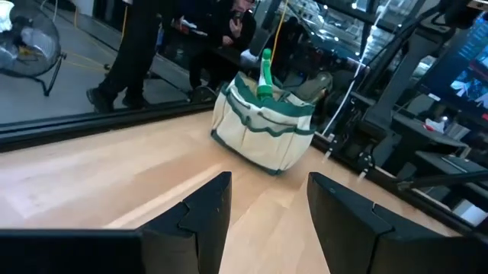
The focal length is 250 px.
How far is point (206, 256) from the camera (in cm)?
6.8
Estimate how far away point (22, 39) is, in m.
1.616
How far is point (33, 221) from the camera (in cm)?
21.2
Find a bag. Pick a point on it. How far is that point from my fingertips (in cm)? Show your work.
Where the fingertips would meet: pixel (269, 182), depth ~ 11.0 cm
Bag: pixel (261, 129), depth ~ 40.5 cm
Ahead = object depth - fingertip depth = 40.5 - 11.0 = 29.5 cm
Right of the fingertips ~ 1.5 cm
Down from the fingertips ~ -3.6 cm
Total distance = sqrt(ahead**2 + right**2 + down**2) = sqrt(29.5**2 + 1.5**2 + (-3.6)**2) = 29.8 cm
